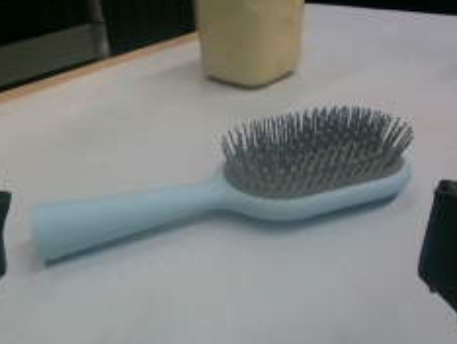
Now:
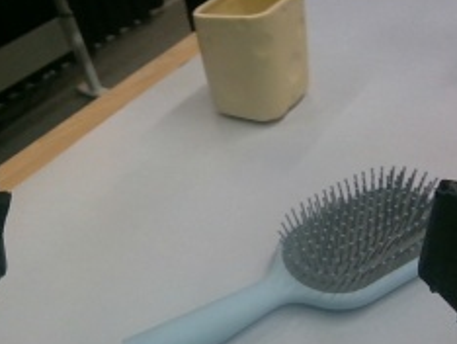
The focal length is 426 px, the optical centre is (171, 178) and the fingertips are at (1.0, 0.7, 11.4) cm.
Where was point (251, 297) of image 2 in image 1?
[177, 195]
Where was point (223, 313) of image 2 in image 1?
[143, 200]
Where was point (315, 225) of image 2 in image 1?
[263, 138]
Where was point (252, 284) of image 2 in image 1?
[184, 185]
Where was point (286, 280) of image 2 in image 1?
[219, 184]
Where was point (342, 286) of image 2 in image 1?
[276, 193]
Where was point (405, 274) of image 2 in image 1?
[352, 196]
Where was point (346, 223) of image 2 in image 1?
[298, 139]
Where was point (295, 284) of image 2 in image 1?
[228, 188]
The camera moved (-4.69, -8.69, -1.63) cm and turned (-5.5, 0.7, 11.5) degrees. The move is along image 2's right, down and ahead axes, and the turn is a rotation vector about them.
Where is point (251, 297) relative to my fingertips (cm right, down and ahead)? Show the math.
In image 1: (177, 195)
Lens distortion: small
With the camera's turn undone = (177, 195) rotated by (5.5, -0.7, -11.5) degrees = (171, 153)
Parallax in y = 153 - 297 = -144 px
Pixels from centre = 153 - 178 = -25 px
Depth = (focal length · move down - pixels from centre · move ahead) / parallax = (426 · (-8.69) - (-25) · (-1.63)) / (-144) = (-3701.94 - 40.75) / (-144) = -3742.69 / (-144) = 26.0 cm
Right of the camera = (x - centre x) · depth / focal length = (251 - 171) · 26.0 / 426 = 4.9 cm
Down from the camera = (y - centre y) · depth / focal length = (297 - 178) · 26.0 / 426 = 7.3 cm
Offset = (right, down, depth) - fingertips = (4.9, 7.3, 26.0) - (1.0, 0.7, 11.4) = (3.9, 6.6, 14.6) cm
Between the fingers? no
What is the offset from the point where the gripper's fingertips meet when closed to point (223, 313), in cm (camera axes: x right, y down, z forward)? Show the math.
In image 1: (143, 200)
Lens distortion: small
With the camera's turn undone = (143, 200) rotated by (5.5, -0.7, -11.5) degrees = (139, 165)
Parallax in y = 165 - 313 = -148 px
Pixels from centre = 165 - 178 = -13 px
Depth = (focal length · move down - pixels from centre · move ahead) / parallax = (426 · (-8.69) - (-13) · (-1.63)) / (-148) = (-3701.94 - 21.19) / (-148) = -3723.13 / (-148) = 25.2 cm
Right of the camera = (x - centre x) · depth / focal length = (223 - 171) · 25.2 / 426 = 3.1 cm
Down from the camera = (y - centre y) · depth / focal length = (313 - 178) · 25.2 / 426 = 8.0 cm
Offset = (right, down, depth) - fingertips = (3.1, 8.0, 25.2) - (1.0, 0.7, 11.4) = (2.1, 7.3, 13.8) cm
Between the fingers? no
